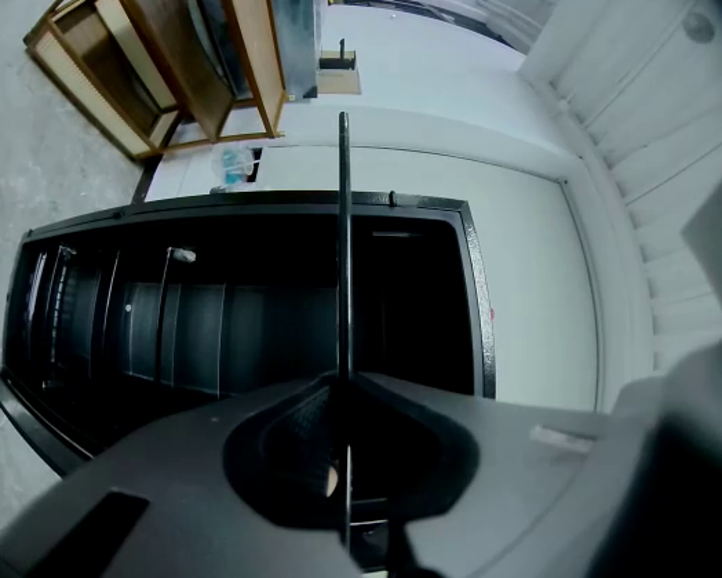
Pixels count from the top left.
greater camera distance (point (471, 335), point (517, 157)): point (517, 157)
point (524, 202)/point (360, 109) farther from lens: point (524, 202)
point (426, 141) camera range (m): 0.88
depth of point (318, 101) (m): 0.66
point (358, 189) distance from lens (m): 0.84
